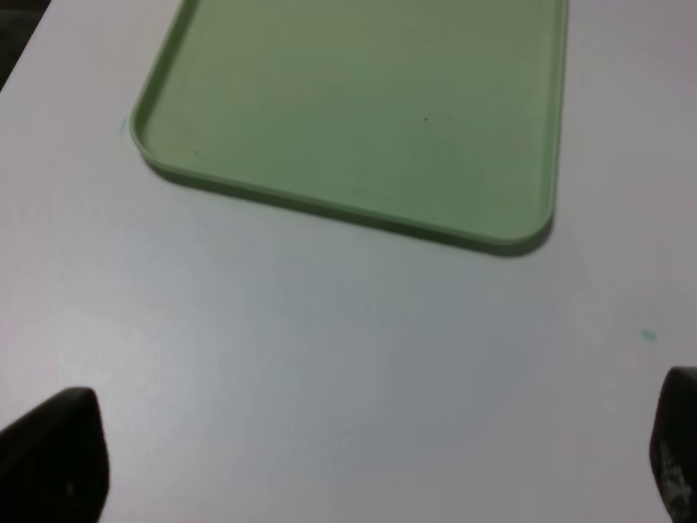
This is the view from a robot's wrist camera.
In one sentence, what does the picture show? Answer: The picture shows a shallow green tray on a pale tabletop, seen from above between two dark gripper fingers.
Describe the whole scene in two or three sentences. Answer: An empty-looking green tray with rounded corners and a low rim lies on a plain whitish table, running out of view at the top. The dark tips of a gripper show in the two lower corners. The rest of the tabletop is bare apart from a few faint greenish marks.
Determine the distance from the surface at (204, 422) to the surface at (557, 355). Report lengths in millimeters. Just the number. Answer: 204
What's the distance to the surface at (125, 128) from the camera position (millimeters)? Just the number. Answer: 428
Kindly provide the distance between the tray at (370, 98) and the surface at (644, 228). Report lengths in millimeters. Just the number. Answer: 201
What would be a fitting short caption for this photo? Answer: Green tray on a white table
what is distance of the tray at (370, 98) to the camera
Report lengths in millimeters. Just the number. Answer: 458
